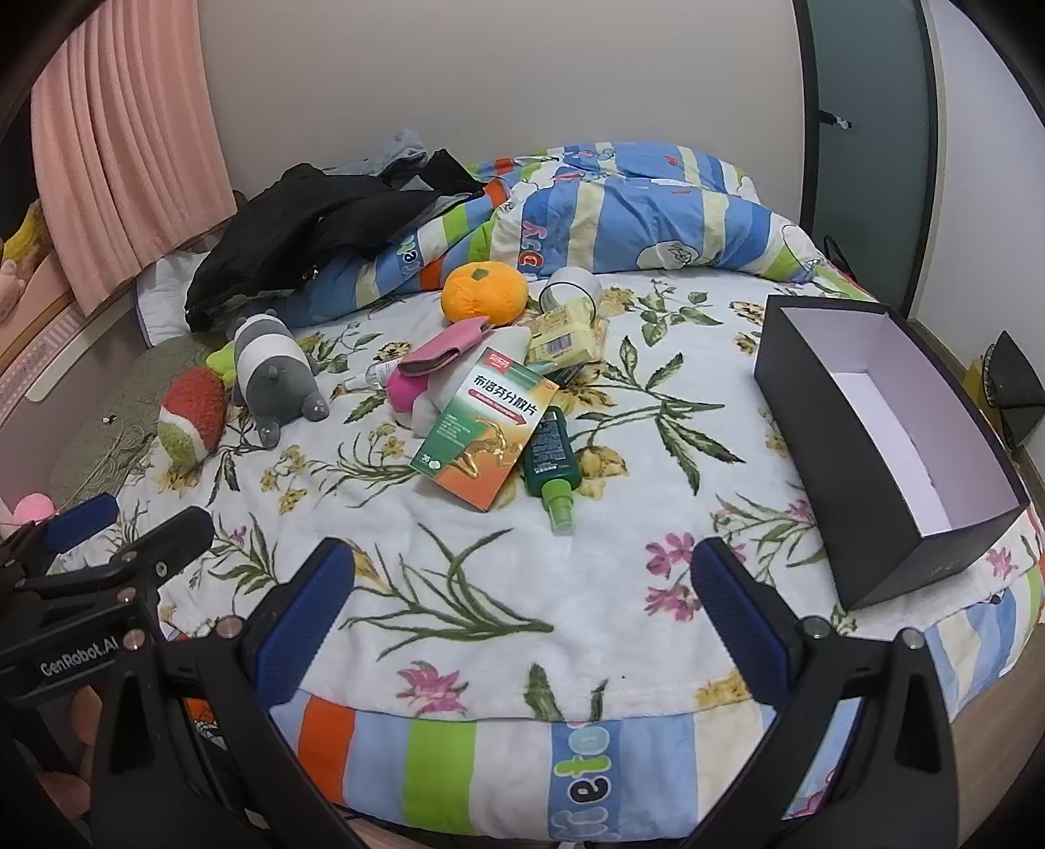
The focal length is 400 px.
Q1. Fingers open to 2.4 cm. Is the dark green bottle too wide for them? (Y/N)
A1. Y

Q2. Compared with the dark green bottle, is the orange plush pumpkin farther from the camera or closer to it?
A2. farther

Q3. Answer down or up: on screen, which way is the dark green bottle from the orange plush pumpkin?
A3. down

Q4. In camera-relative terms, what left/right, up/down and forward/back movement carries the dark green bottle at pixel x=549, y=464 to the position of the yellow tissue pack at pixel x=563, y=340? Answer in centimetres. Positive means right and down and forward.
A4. (2.3, -13.7, 9.3)

